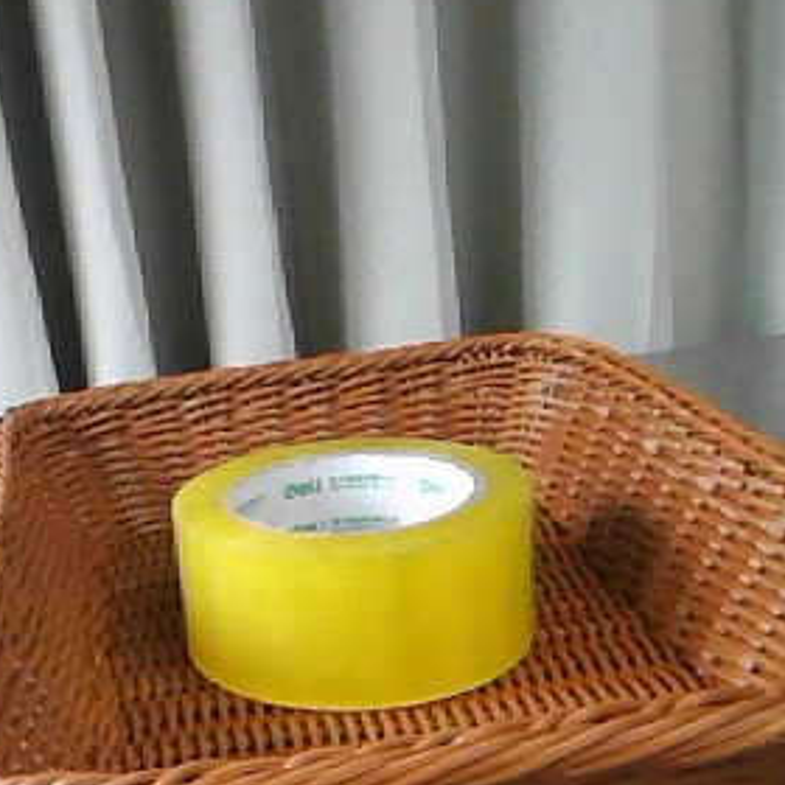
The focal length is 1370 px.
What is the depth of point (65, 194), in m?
0.730
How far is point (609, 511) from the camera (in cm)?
48.1
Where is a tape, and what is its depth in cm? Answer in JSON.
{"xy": [357, 570], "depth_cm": 37.9}
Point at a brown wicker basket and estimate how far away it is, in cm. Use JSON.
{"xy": [772, 649], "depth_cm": 37.5}
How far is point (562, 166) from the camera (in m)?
0.755
